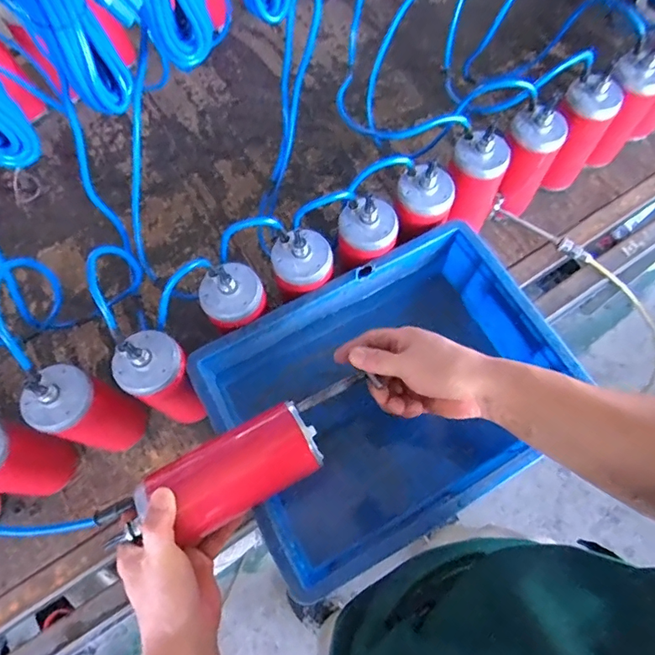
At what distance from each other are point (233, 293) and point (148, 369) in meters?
0.128

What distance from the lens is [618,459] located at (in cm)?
38.9

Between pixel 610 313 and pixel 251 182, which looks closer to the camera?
pixel 251 182

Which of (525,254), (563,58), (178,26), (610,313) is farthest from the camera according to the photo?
(610,313)

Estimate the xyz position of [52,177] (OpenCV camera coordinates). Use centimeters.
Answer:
(-48.1, -26.2, 81.7)

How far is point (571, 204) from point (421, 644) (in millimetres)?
736

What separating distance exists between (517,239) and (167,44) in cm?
58.0

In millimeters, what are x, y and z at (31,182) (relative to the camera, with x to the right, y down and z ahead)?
(-529, -259, 834)

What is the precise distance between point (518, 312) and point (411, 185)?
8.31 inches

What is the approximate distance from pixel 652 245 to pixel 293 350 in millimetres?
605

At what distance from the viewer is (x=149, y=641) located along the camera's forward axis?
14.80 inches

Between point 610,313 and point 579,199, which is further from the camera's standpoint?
point 610,313

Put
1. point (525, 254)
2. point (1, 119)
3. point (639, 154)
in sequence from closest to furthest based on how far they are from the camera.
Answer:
point (1, 119), point (525, 254), point (639, 154)

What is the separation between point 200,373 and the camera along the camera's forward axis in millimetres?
542

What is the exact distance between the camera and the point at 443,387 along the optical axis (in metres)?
0.445

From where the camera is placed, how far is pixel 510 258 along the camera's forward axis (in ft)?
2.510

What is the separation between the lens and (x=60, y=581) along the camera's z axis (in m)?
0.598

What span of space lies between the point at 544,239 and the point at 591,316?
3.044 ft

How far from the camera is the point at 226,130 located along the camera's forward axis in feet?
2.887

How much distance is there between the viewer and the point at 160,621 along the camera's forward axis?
384mm

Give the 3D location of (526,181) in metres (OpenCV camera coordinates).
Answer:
(0.320, -0.235, 0.752)

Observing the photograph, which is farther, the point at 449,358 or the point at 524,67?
the point at 524,67

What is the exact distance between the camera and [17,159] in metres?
0.450
